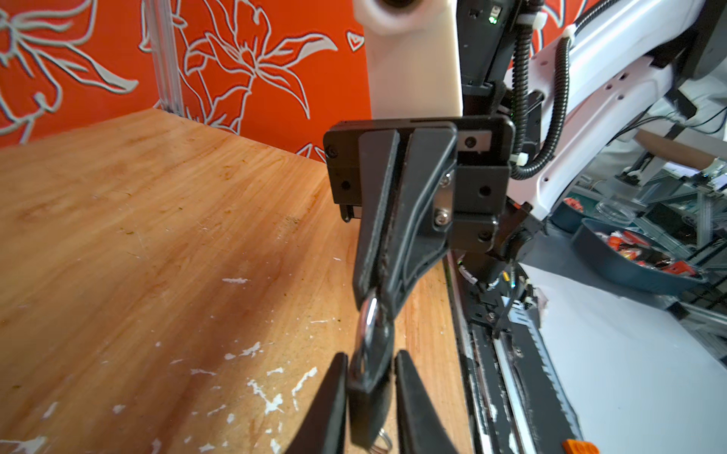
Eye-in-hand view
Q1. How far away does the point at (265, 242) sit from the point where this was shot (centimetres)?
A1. About 38.0 cm.

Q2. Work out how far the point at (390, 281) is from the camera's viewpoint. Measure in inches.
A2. About 3.3 in.

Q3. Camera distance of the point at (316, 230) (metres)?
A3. About 0.432 m.

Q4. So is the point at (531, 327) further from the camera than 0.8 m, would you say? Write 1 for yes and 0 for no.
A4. 0

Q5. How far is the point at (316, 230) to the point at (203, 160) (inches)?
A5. About 10.8 in.

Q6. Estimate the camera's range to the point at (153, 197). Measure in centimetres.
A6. About 38.7 cm.

